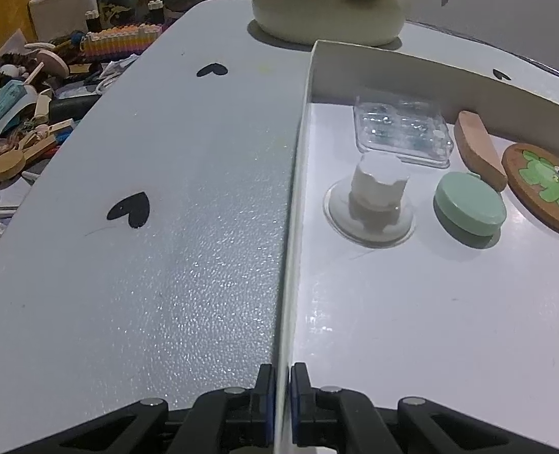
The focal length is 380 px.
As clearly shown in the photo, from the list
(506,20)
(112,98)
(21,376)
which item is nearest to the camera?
(21,376)

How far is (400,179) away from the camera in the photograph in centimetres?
19.6

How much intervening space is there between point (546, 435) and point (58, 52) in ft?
3.434

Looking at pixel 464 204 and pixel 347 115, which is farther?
pixel 347 115

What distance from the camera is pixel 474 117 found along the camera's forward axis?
0.942ft

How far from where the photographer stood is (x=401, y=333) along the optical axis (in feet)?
0.581

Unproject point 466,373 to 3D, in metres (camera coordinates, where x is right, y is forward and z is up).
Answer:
(0.095, 0.163, -0.071)

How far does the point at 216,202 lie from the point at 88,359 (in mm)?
118

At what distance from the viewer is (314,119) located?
0.940 feet

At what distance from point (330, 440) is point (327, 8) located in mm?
381

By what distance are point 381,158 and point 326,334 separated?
3.98 inches

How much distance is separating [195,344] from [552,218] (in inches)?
10.16

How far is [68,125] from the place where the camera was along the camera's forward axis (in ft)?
1.898

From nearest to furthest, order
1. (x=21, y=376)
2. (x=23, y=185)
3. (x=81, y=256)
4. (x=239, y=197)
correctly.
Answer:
(x=21, y=376) < (x=81, y=256) < (x=239, y=197) < (x=23, y=185)

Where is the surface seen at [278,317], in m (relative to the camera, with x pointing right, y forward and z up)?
(-0.001, 0.182, -0.044)

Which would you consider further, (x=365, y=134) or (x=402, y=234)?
(x=365, y=134)

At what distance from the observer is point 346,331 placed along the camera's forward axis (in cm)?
17.7

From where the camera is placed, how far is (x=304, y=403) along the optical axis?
9.9cm

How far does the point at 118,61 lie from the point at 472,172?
0.770m

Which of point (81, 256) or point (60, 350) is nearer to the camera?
point (60, 350)

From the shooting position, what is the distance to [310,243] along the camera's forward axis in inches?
8.28

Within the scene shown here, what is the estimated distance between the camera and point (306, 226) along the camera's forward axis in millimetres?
218

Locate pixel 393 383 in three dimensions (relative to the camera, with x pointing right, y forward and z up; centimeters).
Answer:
(5.4, 16.0, -7.2)
